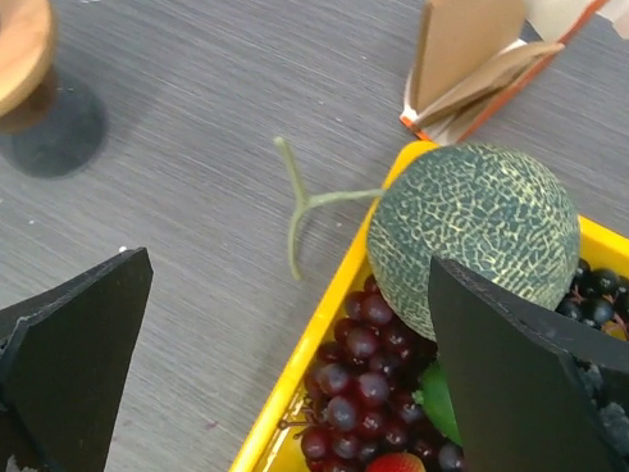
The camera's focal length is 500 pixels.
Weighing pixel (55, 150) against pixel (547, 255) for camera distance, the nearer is pixel (547, 255).
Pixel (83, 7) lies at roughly 44.0 cm from the camera.
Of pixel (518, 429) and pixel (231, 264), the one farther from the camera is pixel (231, 264).
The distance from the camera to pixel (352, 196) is 40.7 cm.
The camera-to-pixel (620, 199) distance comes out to 41.1 cm.
